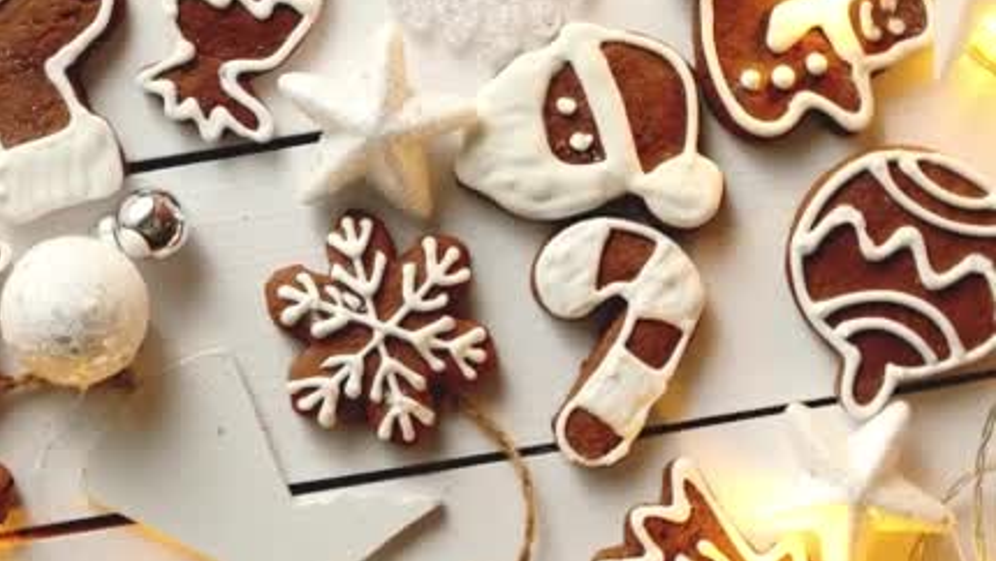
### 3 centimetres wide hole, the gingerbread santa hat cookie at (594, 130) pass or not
no

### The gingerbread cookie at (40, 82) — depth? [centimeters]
approximately 70.1 centimetres

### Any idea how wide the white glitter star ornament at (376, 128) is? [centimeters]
approximately 5.0 centimetres

